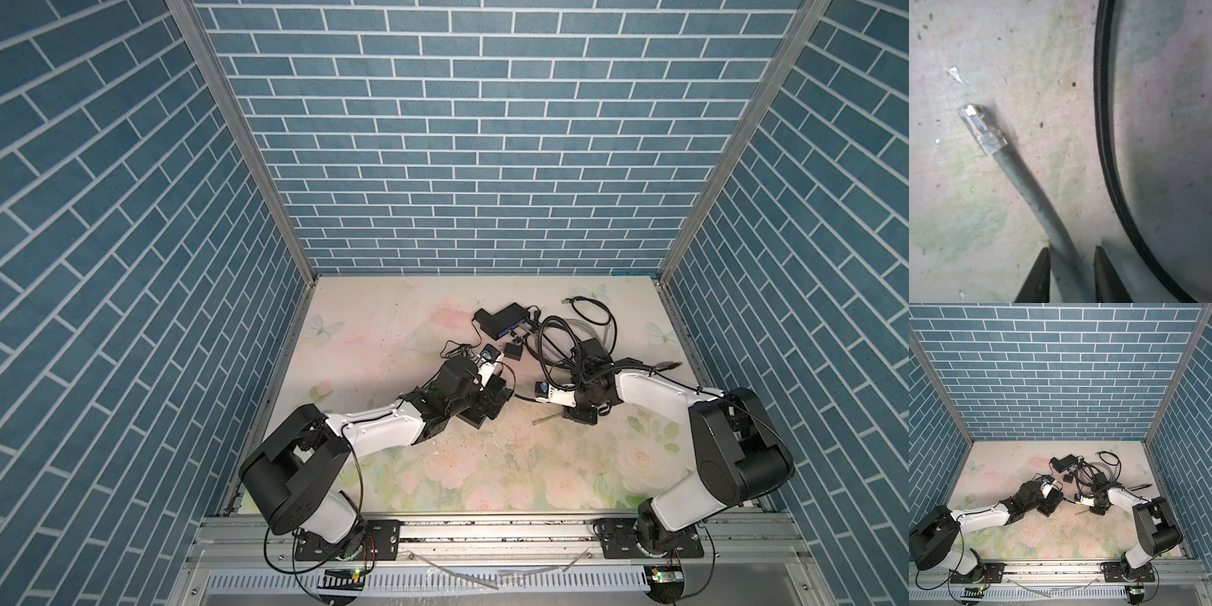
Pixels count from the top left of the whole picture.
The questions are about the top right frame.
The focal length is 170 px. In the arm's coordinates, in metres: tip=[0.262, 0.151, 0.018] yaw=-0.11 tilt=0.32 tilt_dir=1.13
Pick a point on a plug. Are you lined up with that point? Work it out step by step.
Plug: at (981, 128)
Spot straight below the gripper: (1066, 248)
Offset right in the image ≈ -0.041 m
Offset up in the image ≈ 0.066 m
Image right, in the arm's axes = (cos(yaw), sin(yaw)) = (cos(-0.11), sin(-0.11)) = (0.994, -0.110)
Image up, in the arm's axes = (-sin(yaw), cos(yaw)) = (0.110, 0.994)
Move = offset right * image right + offset up * image up = -0.041 * (0.994, -0.110) + 0.066 * (0.110, 0.994) = (-0.033, 0.070) m
Goal = tip + move = (0.262, 0.151) + (-0.033, 0.070) = (0.229, 0.221) m
Length of the move = sqrt((-0.033)^2 + 0.070^2) = 0.077 m
Lined up (within 0.02 m)? 0.077 >= 0.02, so no
